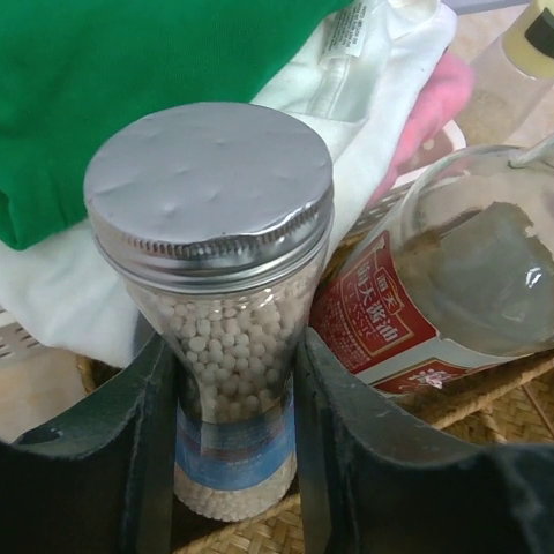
- Find the true width of the dimpled silver screw lid. Answer in cm. A rough figure will do. Digits only.
= 5
- Depth to the dimpled silver screw lid, please. Answer in cm. A rough figure will do. Digits only.
= 10
